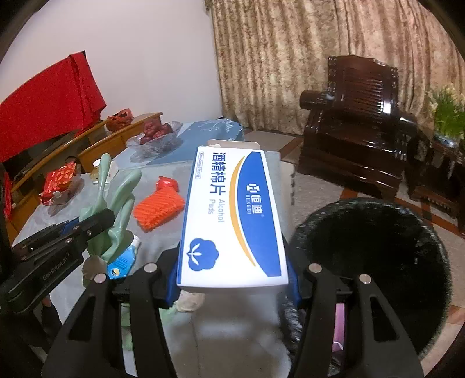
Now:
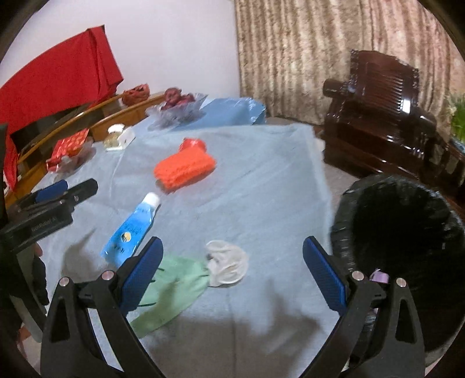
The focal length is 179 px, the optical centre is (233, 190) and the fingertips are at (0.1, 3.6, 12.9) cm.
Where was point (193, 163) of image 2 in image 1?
[166, 205]
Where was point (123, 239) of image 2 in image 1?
[113, 274]
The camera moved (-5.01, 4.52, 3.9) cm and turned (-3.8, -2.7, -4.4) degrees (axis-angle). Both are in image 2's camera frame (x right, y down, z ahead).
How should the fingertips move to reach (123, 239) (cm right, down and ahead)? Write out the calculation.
In image 1: (113, 274)
Lens distortion: too large to triangulate
Depth by eye: about 21.8 cm
Right of the camera: about -16.0 cm
Down from the camera: about 7.1 cm
Offset = (right, down, depth) - fingertips = (-16.0, 7.1, 21.8) - (0.1, 3.6, 12.9) = (-16.1, 3.5, 8.9) cm
Would the fingertips close on that exact spot? no
